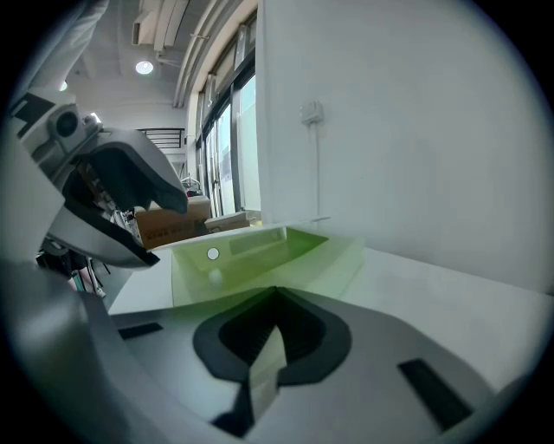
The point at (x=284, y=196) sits 641mm from the camera.
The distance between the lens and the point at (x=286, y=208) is 642mm.
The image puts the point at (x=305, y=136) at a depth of 491mm.
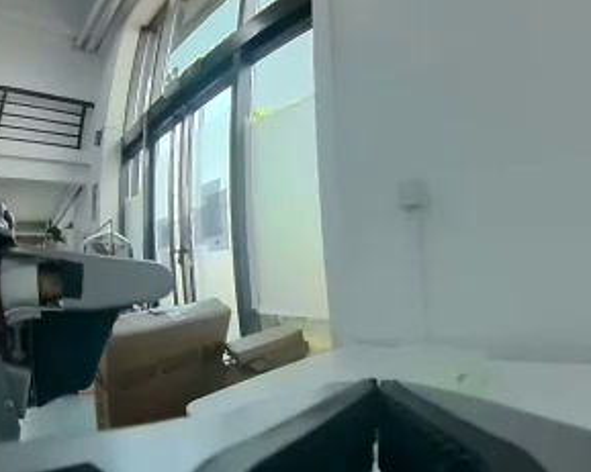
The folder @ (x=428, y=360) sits 620mm from the camera.
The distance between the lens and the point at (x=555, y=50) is 579mm.
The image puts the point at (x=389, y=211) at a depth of 972mm.
